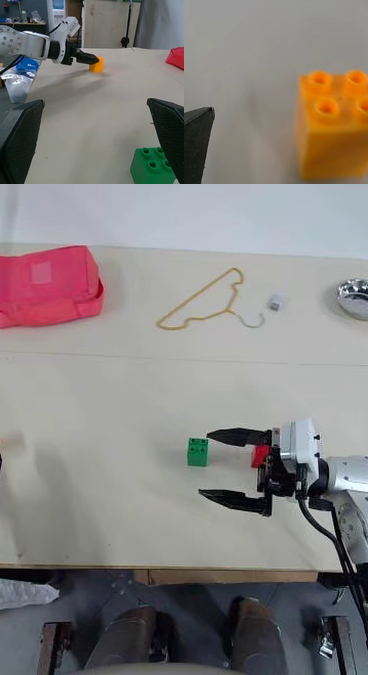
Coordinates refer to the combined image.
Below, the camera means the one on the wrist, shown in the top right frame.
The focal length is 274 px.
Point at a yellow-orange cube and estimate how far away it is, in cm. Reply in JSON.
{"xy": [338, 124], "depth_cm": 9.8}
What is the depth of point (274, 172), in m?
0.119
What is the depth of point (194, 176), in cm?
8.0
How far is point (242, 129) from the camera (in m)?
0.132
